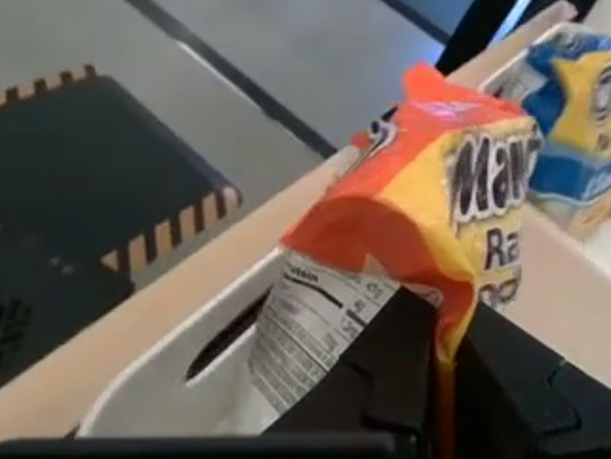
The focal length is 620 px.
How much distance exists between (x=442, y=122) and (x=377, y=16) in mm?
2220

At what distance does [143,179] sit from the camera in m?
1.31

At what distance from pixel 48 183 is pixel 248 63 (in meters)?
0.71

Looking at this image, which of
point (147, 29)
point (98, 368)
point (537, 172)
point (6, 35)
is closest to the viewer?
point (98, 368)

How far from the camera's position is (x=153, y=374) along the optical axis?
5.25 inches

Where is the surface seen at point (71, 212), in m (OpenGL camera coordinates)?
(-0.431, 0.033, -1.201)

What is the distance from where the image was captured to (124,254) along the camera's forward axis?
118.0cm

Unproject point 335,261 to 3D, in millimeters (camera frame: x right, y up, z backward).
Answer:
(5, -5, -101)

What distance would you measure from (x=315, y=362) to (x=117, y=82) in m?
1.49

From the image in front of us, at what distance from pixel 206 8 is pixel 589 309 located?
1.81 meters

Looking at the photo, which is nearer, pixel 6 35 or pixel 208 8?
pixel 6 35

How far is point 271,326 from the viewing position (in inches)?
4.56

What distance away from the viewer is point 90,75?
146.9cm

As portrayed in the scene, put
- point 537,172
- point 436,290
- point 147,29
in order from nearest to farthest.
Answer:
point 436,290, point 537,172, point 147,29

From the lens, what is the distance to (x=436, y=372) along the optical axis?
0.09 meters

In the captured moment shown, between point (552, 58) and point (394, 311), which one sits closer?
point (394, 311)

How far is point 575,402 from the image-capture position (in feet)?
0.20

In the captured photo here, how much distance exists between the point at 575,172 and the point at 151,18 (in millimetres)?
1676

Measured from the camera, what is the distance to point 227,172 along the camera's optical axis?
4.710 ft

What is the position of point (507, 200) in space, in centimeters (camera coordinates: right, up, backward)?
(3.6, 0.5, -10.5)

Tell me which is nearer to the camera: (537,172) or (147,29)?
(537,172)

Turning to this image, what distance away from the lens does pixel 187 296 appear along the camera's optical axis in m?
0.21

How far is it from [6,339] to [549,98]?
16.31 inches
